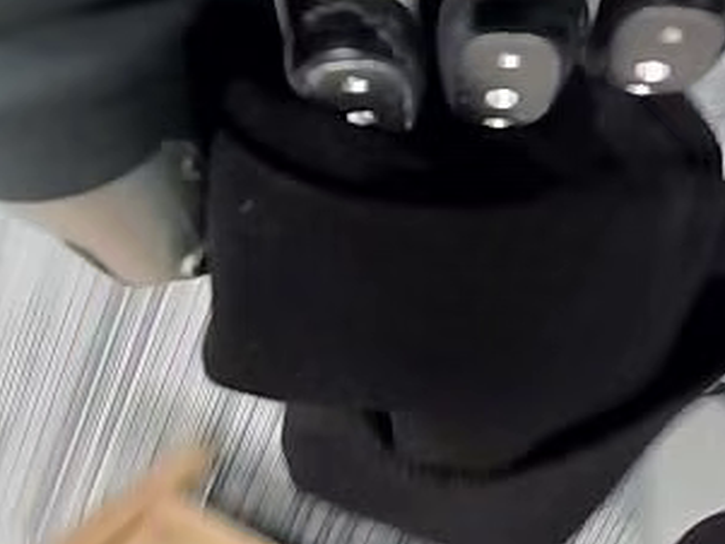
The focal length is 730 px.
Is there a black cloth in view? Yes.
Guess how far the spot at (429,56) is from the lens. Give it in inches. 3.8
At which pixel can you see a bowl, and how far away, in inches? Bowl not visible.
